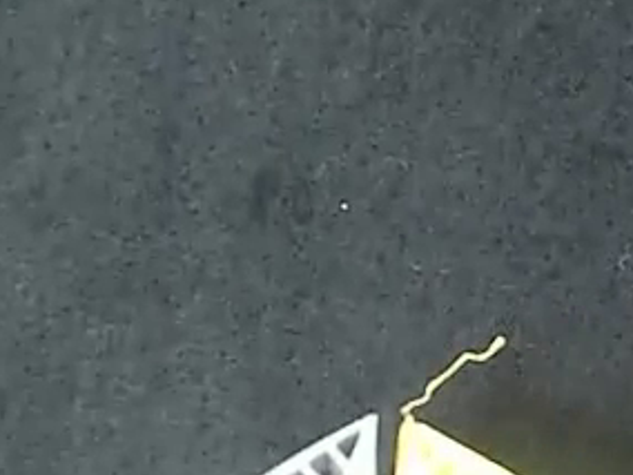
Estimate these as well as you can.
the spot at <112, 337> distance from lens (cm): 16
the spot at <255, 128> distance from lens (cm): 16
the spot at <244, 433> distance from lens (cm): 15
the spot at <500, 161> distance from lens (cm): 16
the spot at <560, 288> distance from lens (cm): 15
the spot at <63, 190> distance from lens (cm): 16
